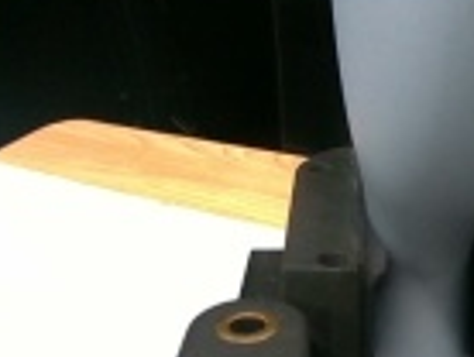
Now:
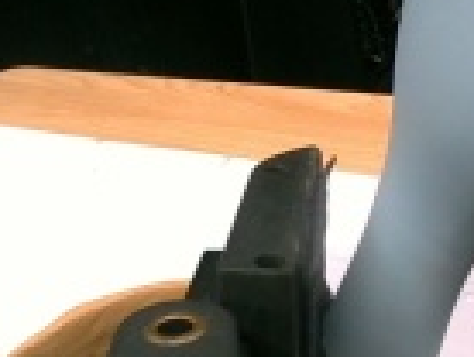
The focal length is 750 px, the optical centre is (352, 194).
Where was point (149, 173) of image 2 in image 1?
[211, 241]
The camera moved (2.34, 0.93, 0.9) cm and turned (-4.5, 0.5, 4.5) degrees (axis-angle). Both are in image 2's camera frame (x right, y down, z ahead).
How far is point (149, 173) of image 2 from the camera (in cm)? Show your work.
Same point in image 1: (211, 241)
Lens distortion: small
Corrected for the turn = (211, 241) rotated by (4.5, -0.5, -4.5) degrees = (206, 193)
Parallax in x = 206 - 149 = 57 px
Pixels from centre = 206 - 352 = -146 px
Depth = (focal length * move right - pixels from centre * move ahead) / parallax = (750 * 2.34 - (-146) * 0.9) / 57 = (1755 - (-131.4)) / 57 = 1886.4 / 57 = 33.1 cm
